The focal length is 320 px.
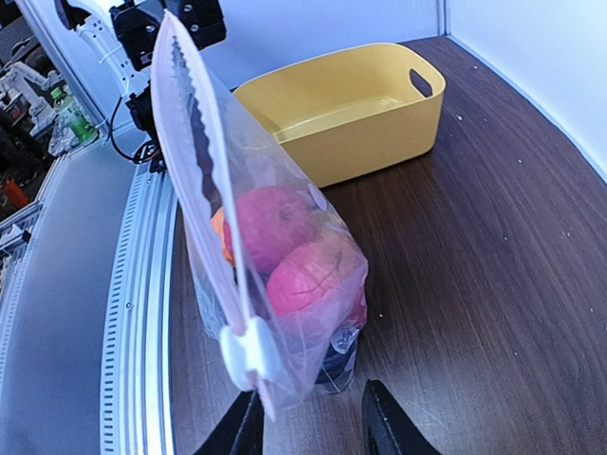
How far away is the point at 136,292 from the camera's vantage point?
0.444 m

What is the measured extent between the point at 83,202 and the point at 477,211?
0.797m

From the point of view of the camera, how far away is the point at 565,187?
37.7cm

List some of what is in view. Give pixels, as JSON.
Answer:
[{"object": "zipper", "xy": [250, 353]}]

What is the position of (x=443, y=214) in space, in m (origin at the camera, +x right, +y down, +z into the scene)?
(0.180, -0.014, 0.404)

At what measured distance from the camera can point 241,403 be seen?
0.077m

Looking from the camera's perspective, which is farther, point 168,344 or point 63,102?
point 63,102

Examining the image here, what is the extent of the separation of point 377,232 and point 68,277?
0.570 meters

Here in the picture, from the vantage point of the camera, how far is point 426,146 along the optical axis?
450mm

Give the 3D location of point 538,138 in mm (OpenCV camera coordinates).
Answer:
(395, -149, 441)

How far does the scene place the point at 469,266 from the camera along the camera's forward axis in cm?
35.3

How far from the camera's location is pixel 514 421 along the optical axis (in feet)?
0.787

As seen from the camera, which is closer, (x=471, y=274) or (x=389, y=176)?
(x=471, y=274)

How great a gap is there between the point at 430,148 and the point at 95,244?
0.628 metres

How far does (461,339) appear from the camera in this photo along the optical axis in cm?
30.8

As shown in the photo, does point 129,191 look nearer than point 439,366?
No

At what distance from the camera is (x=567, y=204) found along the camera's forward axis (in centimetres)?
36.1

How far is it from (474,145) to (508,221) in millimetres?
152
